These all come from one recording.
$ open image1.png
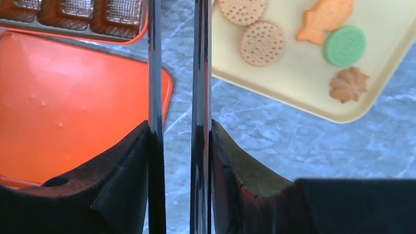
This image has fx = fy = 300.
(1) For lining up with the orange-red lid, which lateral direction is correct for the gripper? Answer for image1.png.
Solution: left
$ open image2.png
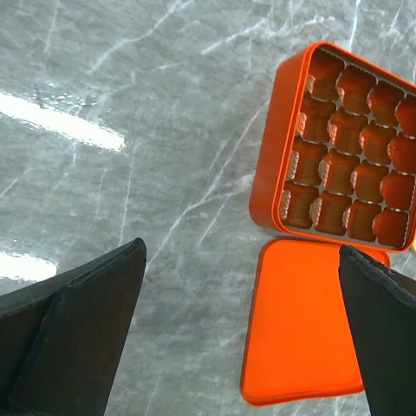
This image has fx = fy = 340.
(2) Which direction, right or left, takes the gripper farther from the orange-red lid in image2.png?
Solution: left
